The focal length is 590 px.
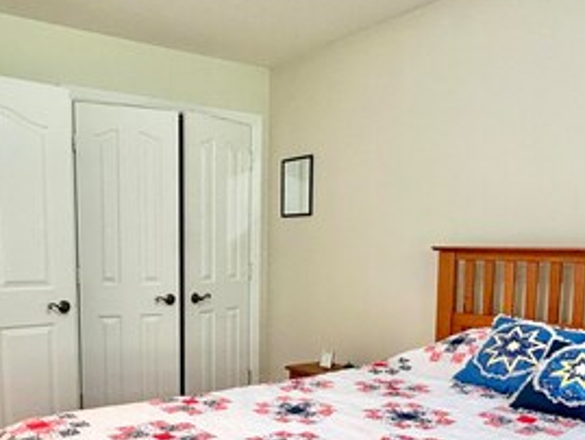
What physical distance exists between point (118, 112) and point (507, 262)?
2.14m

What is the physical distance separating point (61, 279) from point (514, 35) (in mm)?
2332

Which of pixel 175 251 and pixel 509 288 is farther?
pixel 175 251

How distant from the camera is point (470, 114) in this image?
2910mm

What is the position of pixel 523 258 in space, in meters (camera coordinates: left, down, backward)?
(-0.94, 0.18, -2.57)

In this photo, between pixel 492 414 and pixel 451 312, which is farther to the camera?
pixel 451 312

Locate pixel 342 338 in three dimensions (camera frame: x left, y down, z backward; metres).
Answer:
(-0.28, 0.72, -3.44)

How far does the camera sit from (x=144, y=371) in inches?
130

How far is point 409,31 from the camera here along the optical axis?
3.20 m

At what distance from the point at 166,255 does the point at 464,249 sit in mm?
1651

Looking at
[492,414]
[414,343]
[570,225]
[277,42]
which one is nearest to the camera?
[492,414]

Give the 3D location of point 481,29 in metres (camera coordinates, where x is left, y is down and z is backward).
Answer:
(-0.81, -0.80, -2.89)

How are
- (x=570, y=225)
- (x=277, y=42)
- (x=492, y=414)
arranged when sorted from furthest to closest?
(x=277, y=42)
(x=570, y=225)
(x=492, y=414)

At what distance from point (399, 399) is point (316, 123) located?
6.93 feet

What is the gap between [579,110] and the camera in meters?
2.55

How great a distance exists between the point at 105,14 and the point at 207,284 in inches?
62.0

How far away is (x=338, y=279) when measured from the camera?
11.5 feet

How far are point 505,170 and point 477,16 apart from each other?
0.70 m

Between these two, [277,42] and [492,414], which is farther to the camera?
[277,42]

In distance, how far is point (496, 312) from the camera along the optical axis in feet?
8.69

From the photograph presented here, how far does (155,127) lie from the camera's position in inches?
136

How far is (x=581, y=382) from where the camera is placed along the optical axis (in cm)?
185

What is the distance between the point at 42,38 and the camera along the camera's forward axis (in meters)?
3.19
